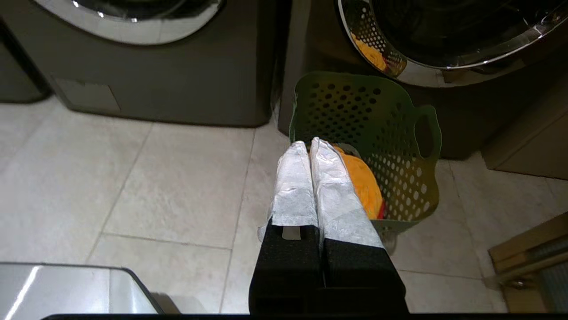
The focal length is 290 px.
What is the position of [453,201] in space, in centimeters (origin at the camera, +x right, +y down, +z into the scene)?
(51.9, 12.6, 89.7)

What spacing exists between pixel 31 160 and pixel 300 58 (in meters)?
0.812

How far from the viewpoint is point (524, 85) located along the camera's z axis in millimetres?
729

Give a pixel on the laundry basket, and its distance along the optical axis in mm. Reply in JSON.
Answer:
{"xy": [390, 146], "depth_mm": 737}

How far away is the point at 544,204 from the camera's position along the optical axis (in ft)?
3.016

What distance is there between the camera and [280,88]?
0.907 m

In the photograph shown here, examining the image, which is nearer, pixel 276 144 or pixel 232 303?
pixel 232 303

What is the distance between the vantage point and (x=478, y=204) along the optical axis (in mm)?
899

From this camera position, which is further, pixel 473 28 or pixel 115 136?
pixel 115 136

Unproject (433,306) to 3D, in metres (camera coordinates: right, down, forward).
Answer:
(0.364, 0.363, 0.715)

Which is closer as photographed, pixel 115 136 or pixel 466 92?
pixel 466 92

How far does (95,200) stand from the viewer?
0.767 meters

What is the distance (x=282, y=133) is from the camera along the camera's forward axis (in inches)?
38.68

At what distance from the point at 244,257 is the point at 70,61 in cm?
69.0

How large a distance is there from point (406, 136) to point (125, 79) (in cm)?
75.9

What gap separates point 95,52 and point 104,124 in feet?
0.858

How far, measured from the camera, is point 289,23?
675 millimetres

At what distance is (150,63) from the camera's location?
29.74 inches
